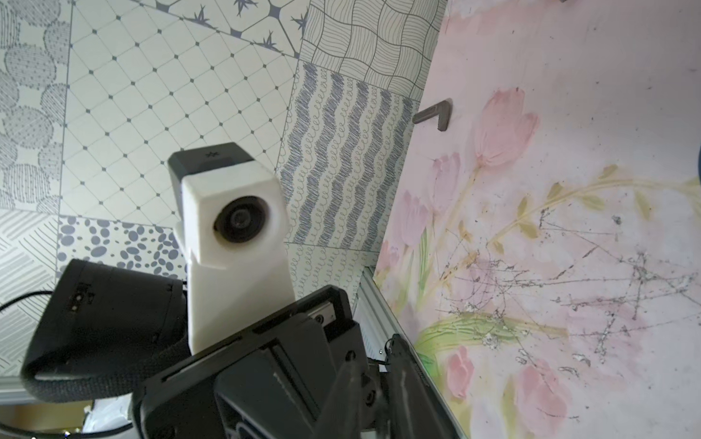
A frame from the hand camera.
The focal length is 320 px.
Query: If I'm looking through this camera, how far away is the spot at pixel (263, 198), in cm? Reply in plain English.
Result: The estimated depth of the spot at pixel (263, 198) from the camera is 12.8 cm.
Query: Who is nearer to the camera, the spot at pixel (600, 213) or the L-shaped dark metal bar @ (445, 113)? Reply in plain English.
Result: Between the spot at pixel (600, 213) and the L-shaped dark metal bar @ (445, 113), the one that comes first in depth is the spot at pixel (600, 213).
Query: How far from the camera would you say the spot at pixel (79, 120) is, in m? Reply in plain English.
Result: The camera is separated from the spot at pixel (79, 120) by 0.548 m.
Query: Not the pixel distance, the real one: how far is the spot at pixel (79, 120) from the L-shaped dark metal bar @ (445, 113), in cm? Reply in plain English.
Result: From the spot at pixel (79, 120) to the L-shaped dark metal bar @ (445, 113) it is 61.2 cm.
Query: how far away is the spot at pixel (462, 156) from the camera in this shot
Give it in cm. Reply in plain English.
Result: Seen from the camera, the spot at pixel (462, 156) lies at a depth of 50.2 cm.
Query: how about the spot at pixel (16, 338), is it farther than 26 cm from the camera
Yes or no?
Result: yes
